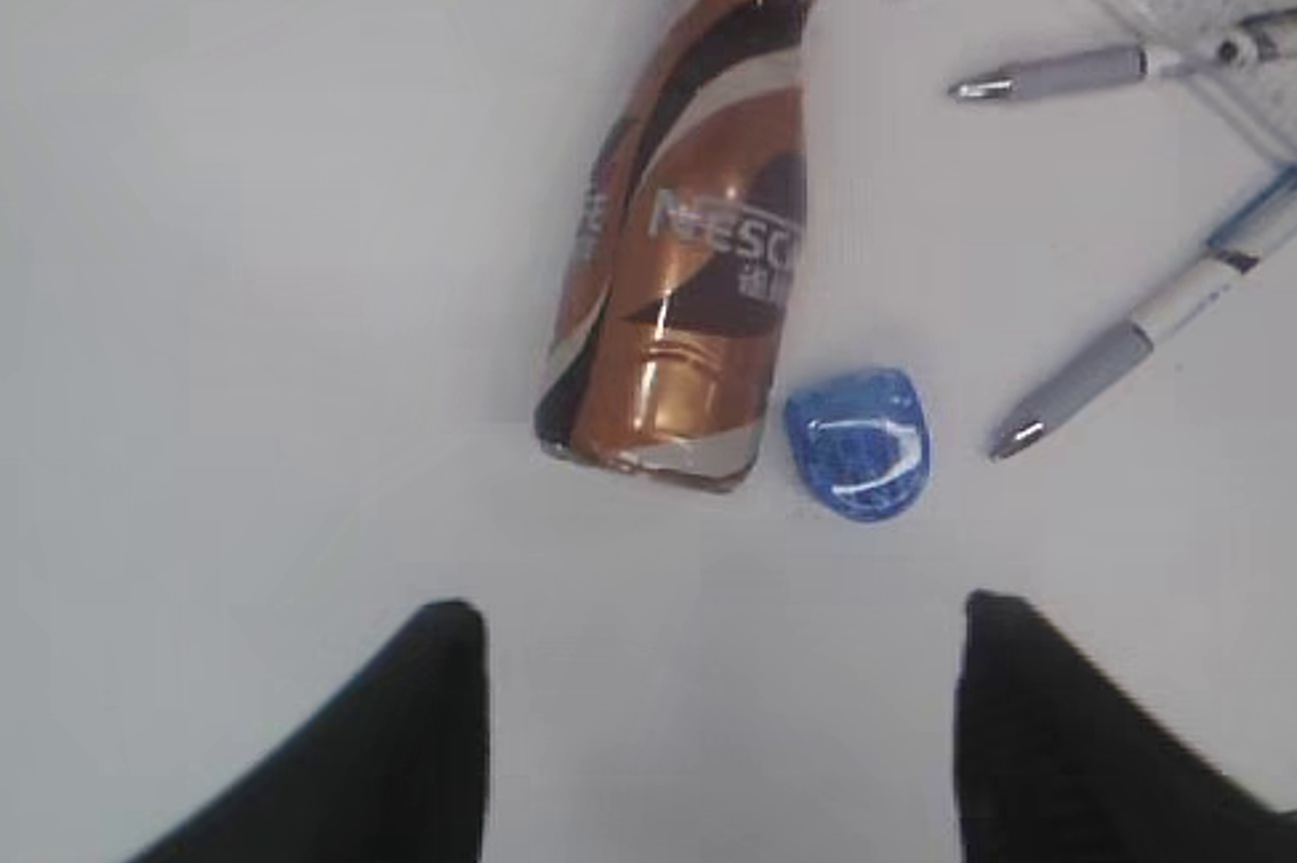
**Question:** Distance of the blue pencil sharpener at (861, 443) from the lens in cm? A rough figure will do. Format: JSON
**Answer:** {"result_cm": 36}

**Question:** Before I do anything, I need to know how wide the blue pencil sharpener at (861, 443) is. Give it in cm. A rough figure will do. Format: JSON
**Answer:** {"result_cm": 4}

